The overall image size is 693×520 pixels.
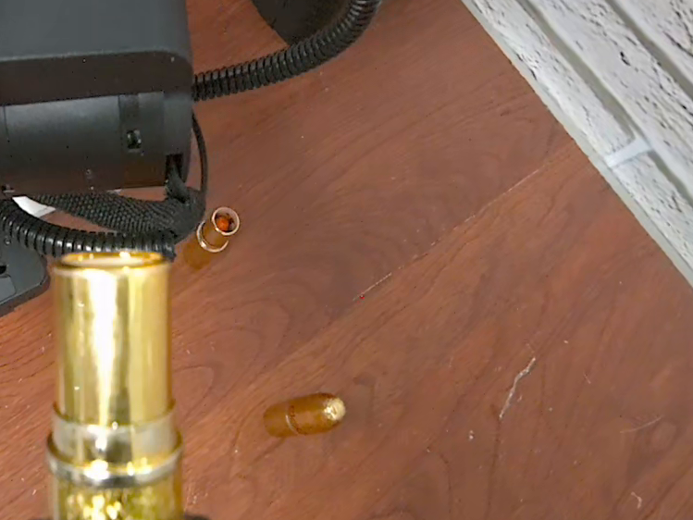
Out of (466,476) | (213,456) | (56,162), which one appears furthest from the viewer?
(466,476)

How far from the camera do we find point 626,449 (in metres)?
0.51

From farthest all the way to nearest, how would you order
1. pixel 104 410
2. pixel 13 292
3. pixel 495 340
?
pixel 495 340, pixel 13 292, pixel 104 410

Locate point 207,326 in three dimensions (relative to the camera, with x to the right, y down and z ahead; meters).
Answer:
(-0.087, 0.039, 0.391)

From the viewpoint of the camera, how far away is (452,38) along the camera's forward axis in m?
0.56

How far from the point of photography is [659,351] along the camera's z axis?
21.75 inches

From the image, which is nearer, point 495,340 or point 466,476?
point 466,476

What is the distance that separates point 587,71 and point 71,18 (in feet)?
1.75

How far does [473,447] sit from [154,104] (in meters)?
0.37

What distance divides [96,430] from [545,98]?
57.9 cm

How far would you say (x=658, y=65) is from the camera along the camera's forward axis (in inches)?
22.00

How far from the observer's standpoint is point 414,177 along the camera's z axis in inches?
19.82

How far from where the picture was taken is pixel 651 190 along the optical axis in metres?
0.61

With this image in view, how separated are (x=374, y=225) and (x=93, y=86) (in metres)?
0.35

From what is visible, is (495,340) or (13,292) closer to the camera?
(13,292)

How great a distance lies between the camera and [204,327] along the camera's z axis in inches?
15.35

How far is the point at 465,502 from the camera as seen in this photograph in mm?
443

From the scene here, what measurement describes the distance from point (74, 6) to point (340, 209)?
13.60 inches

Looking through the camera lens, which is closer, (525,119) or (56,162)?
(56,162)

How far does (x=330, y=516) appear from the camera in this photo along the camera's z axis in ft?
1.30

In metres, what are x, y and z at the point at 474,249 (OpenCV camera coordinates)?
(0.081, -0.009, 0.507)

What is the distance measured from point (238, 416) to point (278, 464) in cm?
3.5

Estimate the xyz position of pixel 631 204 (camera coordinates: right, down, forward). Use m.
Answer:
(0.216, -0.046, 0.622)
